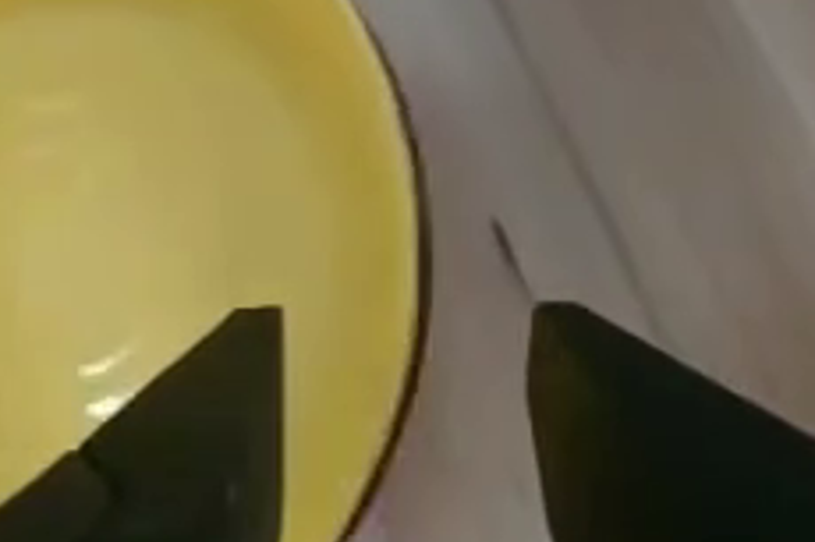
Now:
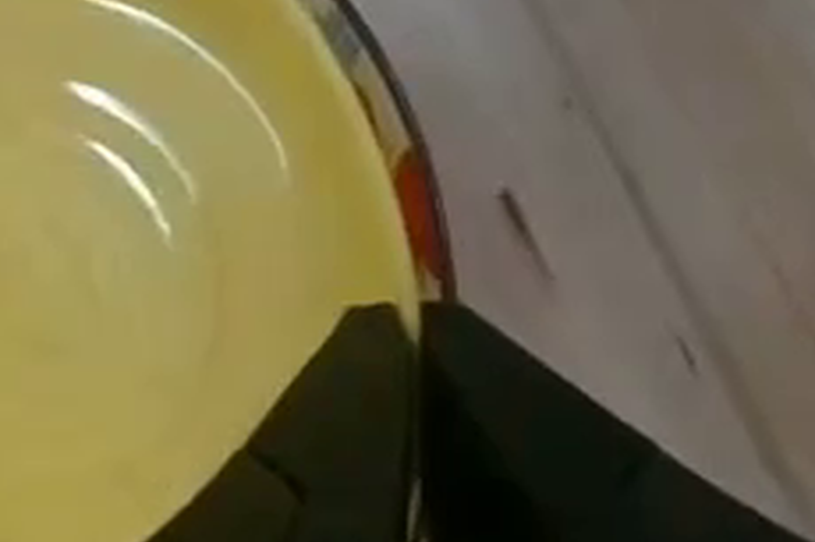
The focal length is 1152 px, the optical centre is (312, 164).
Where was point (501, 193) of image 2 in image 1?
[491, 220]
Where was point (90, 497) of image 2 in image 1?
hidden
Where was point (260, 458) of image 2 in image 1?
on the gripper
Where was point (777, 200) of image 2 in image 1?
[733, 245]
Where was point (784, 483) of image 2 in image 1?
hidden
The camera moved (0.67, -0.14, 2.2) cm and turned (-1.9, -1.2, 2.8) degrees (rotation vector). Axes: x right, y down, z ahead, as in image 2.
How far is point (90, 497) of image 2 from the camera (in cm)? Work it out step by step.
Match in image 1: hidden, so can't triangulate
Estimated depth ≈ 14.7 cm
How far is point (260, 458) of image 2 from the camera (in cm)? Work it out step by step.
Match in image 1: it moves with the camera, so can't triangulate
Estimated depth ≈ 7.3 cm
